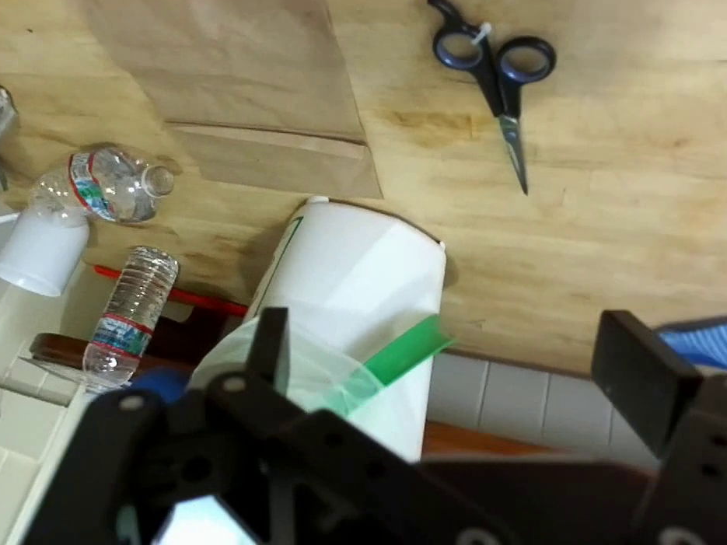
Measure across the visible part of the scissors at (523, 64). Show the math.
Actual size ≈ 4.2 cm
Endpoints: (482, 91), (552, 46)
Size in the image = √((552 - 482)² + (91 - 46)²) = 83 px
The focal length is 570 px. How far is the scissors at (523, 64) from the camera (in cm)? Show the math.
Distance from the camera = focal length · actual size / size in the image = 570 · 4.2 / 83 = 28.8 cm
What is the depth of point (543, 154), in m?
0.363
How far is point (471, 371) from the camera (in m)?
0.769
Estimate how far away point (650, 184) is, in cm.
36.1
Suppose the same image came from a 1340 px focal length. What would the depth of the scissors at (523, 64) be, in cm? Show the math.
Distance from the camera = focal length · actual size / size in the image = 1340 · 4.2 / 83 = 67.8 cm
